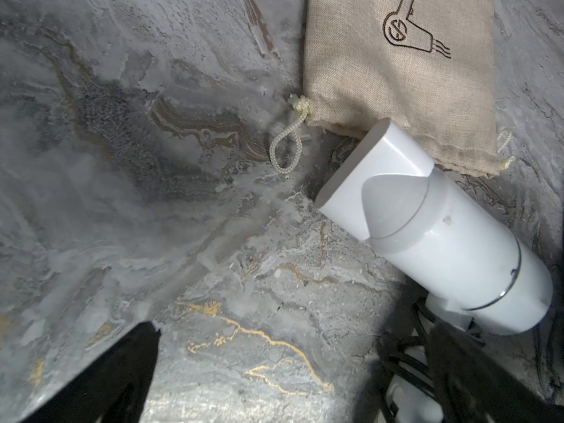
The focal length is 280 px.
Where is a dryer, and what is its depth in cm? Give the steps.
Location: (435, 240)
Opposite edges: (347, 158), (535, 325)
Size in the image = sqrt((535 - 347)**2 + (325 - 158)**2) = 251 px
Actual size ~ 15.8 cm
Distance = focal length * actual size / size in the image = 280 * 15.8 / 251 = 17.6 cm
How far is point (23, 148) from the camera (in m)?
0.14
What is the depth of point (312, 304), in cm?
19.1
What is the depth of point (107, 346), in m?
0.14
